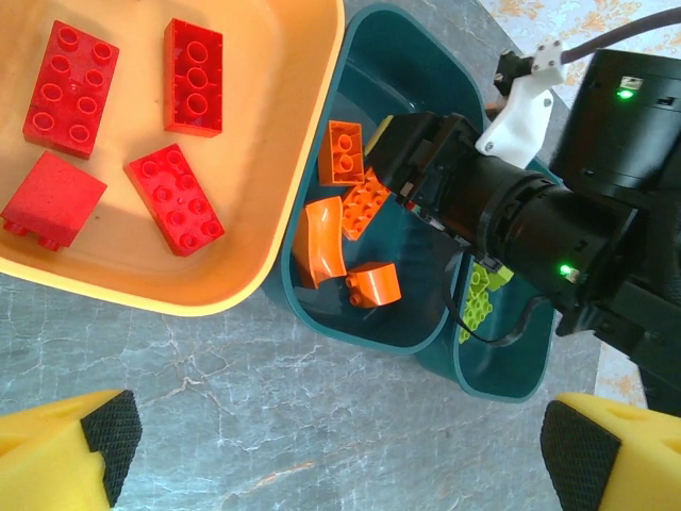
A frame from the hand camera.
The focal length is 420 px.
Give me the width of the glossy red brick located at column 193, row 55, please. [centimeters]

~3 cm

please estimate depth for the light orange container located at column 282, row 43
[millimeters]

~309 mm

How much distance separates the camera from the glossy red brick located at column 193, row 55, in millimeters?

~260 mm

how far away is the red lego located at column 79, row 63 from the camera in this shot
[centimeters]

~22 cm

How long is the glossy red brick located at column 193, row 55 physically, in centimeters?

~7 cm

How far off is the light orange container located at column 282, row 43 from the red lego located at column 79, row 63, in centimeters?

~14 cm

